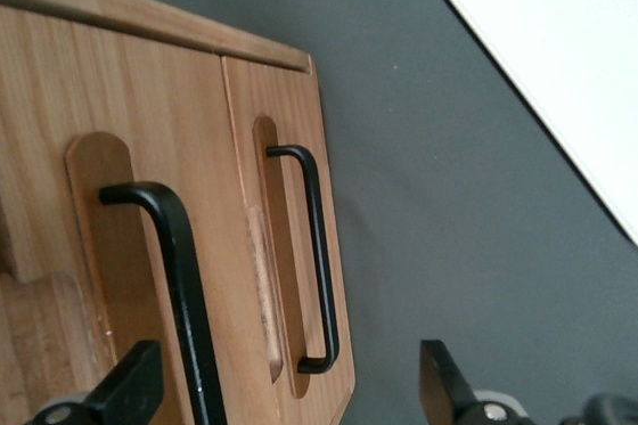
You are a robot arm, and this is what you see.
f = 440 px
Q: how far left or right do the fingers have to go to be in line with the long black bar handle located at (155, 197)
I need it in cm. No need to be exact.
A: Close to 5 cm left.
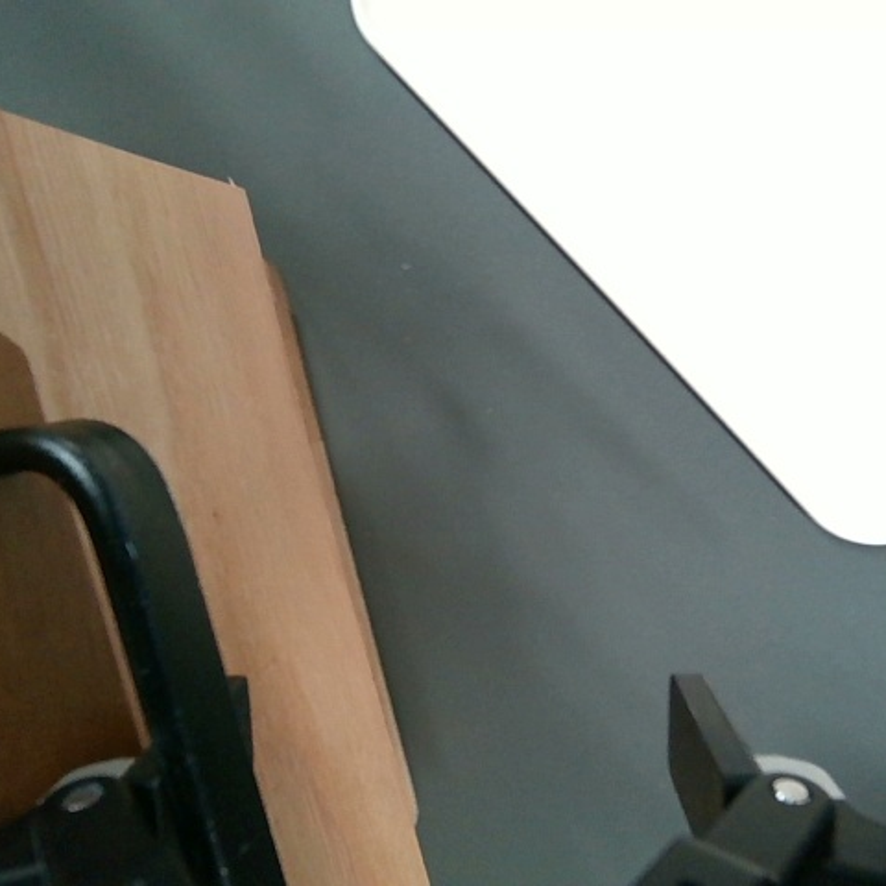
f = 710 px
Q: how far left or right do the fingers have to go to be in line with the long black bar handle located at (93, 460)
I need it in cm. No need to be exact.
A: Close to 5 cm left.
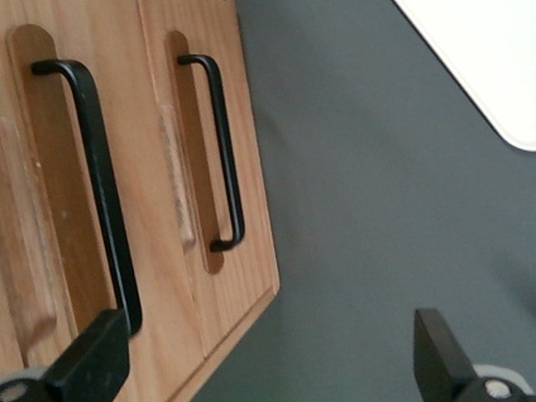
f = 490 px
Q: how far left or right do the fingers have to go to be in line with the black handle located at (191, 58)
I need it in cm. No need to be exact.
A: Close to 8 cm left.
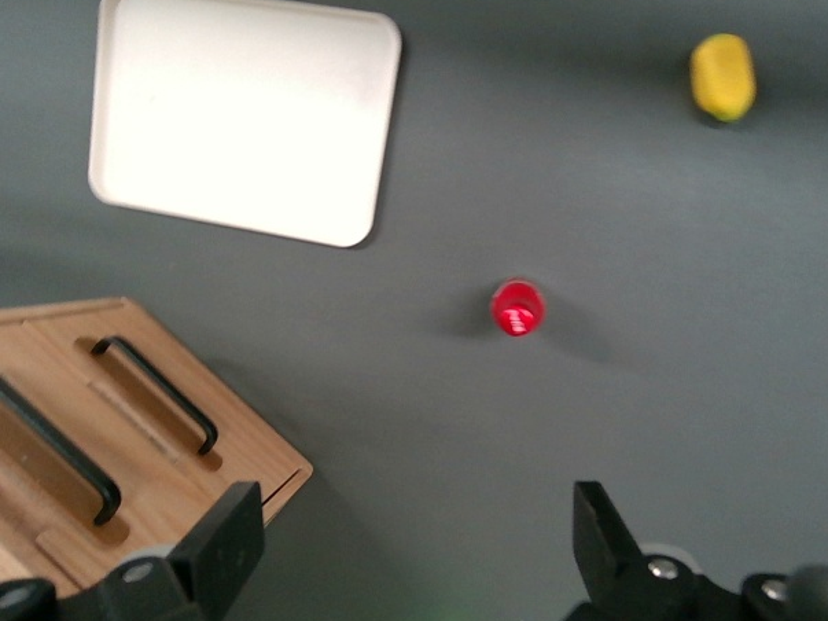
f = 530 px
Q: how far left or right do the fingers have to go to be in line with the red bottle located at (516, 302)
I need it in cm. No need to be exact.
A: Close to 7 cm right.
